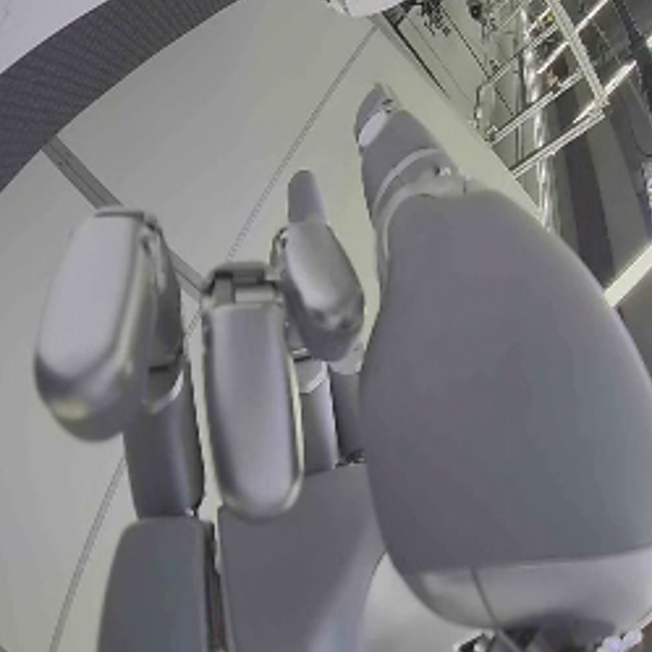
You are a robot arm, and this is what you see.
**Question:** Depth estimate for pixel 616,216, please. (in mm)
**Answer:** approximately 1468 mm

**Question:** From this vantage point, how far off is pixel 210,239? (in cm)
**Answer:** approximately 107.8 cm

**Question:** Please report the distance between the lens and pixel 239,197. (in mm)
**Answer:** approximately 1093 mm

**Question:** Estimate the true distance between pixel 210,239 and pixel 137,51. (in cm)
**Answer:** approximately 77.0 cm

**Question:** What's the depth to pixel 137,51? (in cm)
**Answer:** approximately 32.2 cm

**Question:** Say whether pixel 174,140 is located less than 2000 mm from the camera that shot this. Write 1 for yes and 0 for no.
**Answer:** 1

